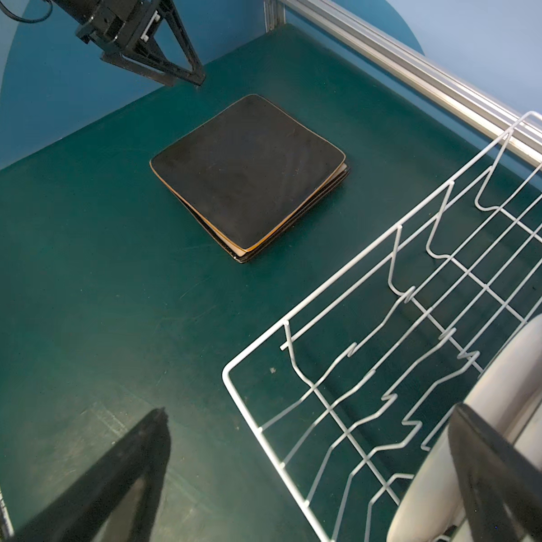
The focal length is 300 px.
> fingers to the dish rack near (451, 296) how far
Answer in centimetres.
about 33.8 cm
